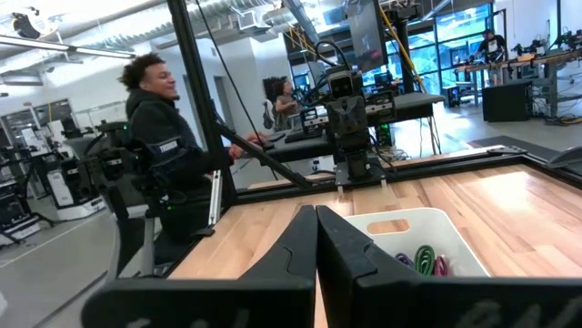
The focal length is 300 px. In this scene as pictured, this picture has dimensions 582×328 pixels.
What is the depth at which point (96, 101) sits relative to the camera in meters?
4.516

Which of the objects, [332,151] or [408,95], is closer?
[332,151]

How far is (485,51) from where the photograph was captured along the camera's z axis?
4.524 m

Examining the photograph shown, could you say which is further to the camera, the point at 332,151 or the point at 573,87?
the point at 573,87

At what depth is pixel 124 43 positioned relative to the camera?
439.1 cm

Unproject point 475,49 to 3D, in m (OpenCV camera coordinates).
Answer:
(2.985, -1.868, 4.669)

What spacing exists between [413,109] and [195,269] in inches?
34.79

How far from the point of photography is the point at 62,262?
282.3 centimetres

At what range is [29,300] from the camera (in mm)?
2250

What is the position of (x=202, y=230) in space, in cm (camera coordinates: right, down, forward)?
(-20.0, 14.7, 68.1)

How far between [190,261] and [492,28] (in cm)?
566.6

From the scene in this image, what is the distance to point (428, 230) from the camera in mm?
375

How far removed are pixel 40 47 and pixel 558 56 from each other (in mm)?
6619

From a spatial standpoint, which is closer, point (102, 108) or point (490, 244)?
point (490, 244)

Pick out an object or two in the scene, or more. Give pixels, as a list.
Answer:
- dark hoodie (153,114)

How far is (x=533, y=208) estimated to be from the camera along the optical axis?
47.8cm

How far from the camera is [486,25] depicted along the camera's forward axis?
4.557m

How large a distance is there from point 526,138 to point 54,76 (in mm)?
6416
